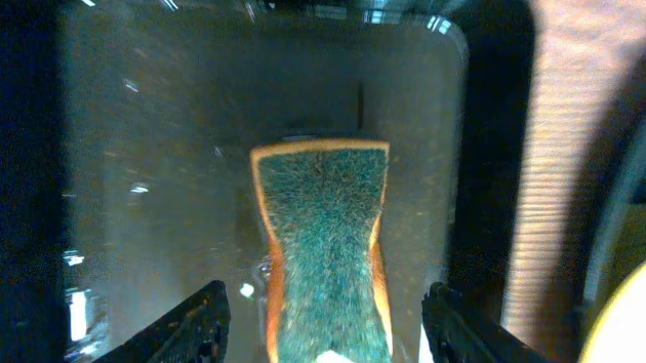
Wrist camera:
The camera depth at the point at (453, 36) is 147 millimetres.
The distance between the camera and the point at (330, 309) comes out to 127 millimetres.
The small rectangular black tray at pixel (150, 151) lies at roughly 144 millimetres from the camera.
